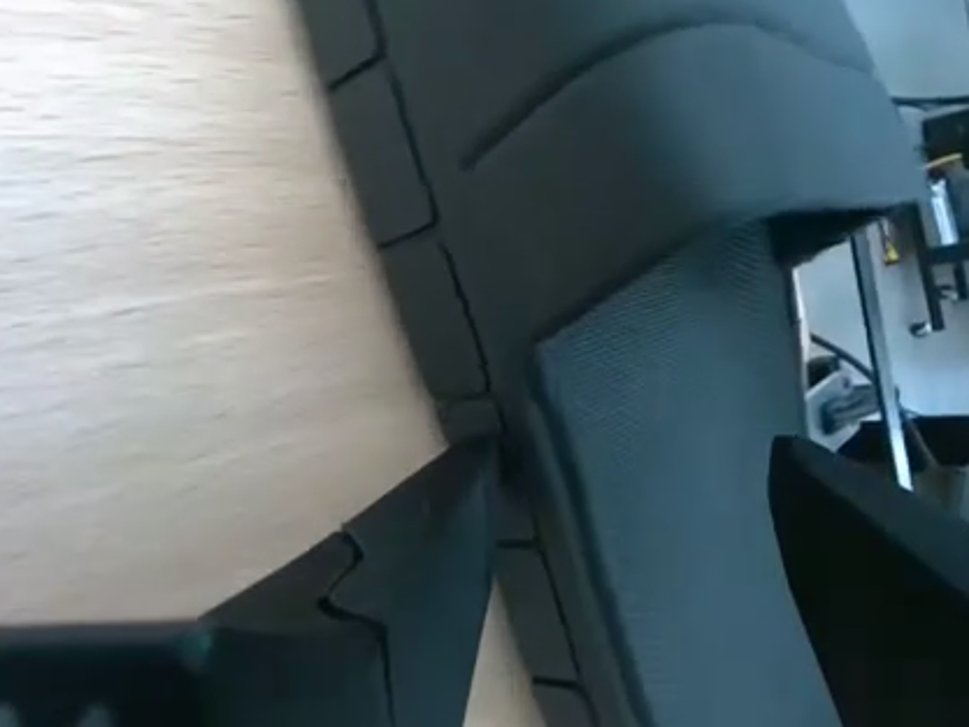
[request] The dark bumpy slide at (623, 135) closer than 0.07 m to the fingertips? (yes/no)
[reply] Yes.
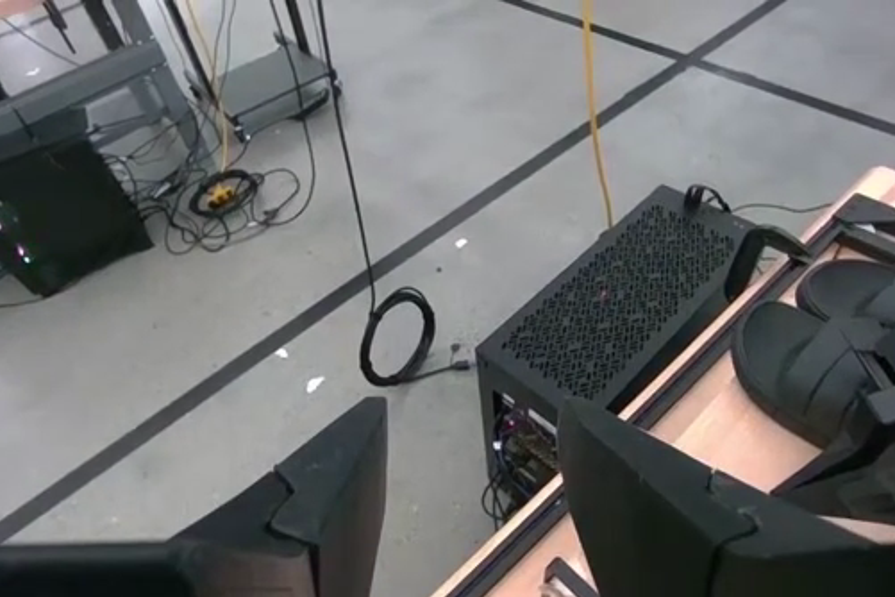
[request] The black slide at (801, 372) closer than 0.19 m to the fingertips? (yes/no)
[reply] No.
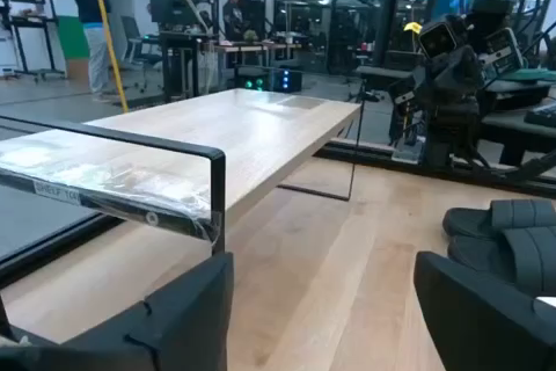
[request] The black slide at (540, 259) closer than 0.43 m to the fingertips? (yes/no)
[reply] Yes.
